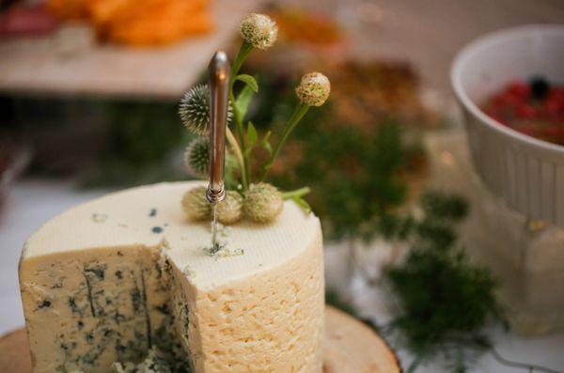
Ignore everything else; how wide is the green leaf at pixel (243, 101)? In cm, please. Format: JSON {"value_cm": 1.1}
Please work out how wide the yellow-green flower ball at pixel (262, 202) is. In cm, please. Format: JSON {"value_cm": 2.7}
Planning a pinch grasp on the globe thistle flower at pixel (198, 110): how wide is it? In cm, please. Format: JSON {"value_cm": 3.2}
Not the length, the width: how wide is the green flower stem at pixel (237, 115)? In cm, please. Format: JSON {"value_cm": 0.4}
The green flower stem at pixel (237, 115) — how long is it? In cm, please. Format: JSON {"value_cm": 9.4}
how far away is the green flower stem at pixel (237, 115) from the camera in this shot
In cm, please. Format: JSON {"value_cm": 70.6}
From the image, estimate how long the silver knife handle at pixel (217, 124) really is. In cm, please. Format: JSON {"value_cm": 9.0}
